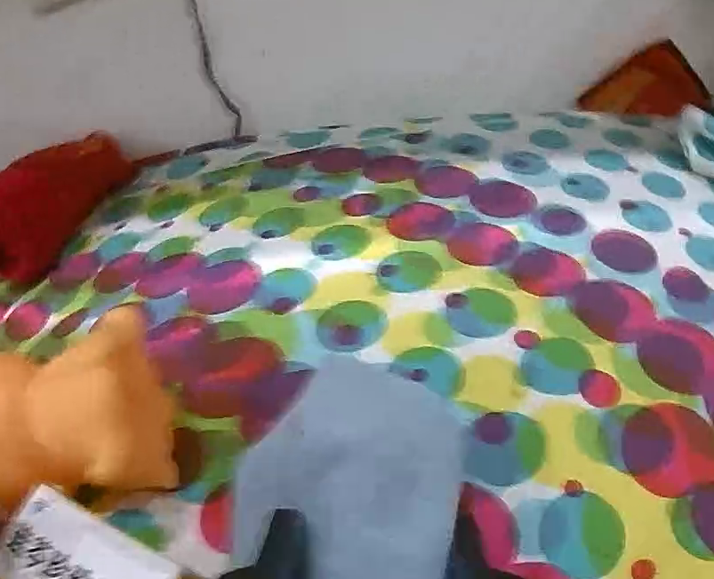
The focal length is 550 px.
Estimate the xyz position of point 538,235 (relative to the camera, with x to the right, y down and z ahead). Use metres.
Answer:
(0.073, -0.023, 0.214)

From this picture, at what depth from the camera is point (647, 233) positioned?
0.689 feet

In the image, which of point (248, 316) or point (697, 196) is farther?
point (697, 196)

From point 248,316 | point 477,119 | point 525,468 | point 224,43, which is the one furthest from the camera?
point 477,119

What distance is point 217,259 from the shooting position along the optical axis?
8.93 inches

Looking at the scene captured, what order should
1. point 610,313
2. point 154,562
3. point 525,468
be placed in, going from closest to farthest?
point 154,562 → point 525,468 → point 610,313

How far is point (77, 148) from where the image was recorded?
0.885 feet

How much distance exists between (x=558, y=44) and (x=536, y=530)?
272mm

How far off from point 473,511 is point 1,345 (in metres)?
0.21

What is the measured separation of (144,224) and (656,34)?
0.31 meters

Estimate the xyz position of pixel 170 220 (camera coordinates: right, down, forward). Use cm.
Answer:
(-9.1, -3.6, 25.9)

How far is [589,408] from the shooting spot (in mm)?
148

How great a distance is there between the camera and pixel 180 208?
267 millimetres

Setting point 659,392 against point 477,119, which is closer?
point 659,392

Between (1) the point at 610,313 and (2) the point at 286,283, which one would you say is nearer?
(1) the point at 610,313

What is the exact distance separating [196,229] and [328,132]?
104 mm

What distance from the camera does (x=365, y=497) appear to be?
10.8cm

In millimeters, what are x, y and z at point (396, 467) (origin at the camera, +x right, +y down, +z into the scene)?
(8, 38, 114)

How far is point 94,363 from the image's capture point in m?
0.12

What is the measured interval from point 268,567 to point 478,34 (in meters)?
0.29

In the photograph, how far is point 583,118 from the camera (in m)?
0.30

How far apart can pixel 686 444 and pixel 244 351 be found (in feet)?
0.48

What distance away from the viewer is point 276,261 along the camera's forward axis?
0.22 metres
